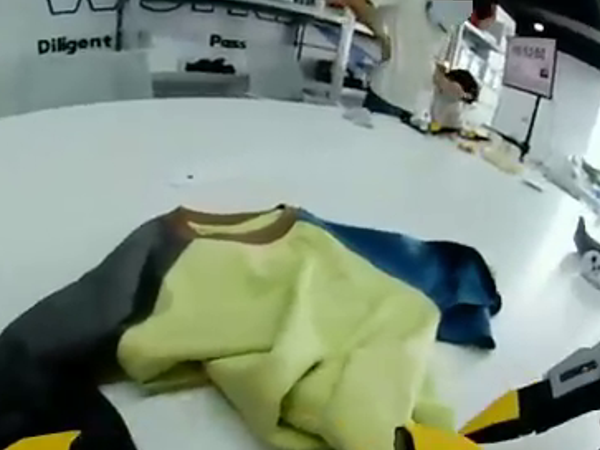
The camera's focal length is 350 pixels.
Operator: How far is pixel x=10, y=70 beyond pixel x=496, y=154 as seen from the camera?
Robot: Approx. 218 mm.
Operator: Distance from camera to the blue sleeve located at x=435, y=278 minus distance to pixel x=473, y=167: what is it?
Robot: Approx. -638 mm.
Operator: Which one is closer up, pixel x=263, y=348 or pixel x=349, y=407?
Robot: Pixel x=349, y=407.
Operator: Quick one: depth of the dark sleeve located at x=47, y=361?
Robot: Approx. 137 mm.
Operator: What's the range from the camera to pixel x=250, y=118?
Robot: Approx. 838 mm.
